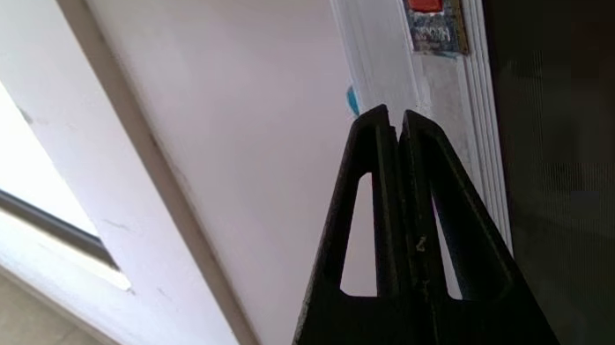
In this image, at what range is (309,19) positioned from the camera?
0.560m

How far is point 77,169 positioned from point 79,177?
0.100ft

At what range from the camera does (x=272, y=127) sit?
27.93 inches

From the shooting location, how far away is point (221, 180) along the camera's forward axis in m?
0.877

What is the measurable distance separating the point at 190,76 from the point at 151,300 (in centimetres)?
78.0

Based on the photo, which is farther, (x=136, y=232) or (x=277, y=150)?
(x=136, y=232)

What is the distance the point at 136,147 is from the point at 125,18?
0.240 metres

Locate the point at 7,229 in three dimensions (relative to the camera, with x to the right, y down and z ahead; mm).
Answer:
(-1046, 197, 2089)

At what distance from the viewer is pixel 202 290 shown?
1134 mm

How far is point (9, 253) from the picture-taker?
2283 millimetres

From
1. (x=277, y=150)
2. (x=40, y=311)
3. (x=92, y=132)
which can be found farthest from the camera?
(x=40, y=311)

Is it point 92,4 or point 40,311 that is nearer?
point 92,4

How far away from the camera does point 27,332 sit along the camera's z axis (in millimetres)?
2277

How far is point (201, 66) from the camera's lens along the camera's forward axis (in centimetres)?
73.0

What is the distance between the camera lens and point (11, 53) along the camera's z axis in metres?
1.012

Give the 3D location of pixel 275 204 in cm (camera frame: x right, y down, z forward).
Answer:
(-4.4, 4.5, 81.8)

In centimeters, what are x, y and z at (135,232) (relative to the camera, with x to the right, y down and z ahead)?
(-33.7, 11.8, 115.9)

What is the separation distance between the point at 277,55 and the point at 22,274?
6.764ft

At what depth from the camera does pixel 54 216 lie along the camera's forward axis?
1.849 meters

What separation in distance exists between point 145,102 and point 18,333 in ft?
5.892

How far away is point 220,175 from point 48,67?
348 millimetres

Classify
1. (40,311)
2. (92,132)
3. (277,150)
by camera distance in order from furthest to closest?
1. (40,311)
2. (92,132)
3. (277,150)
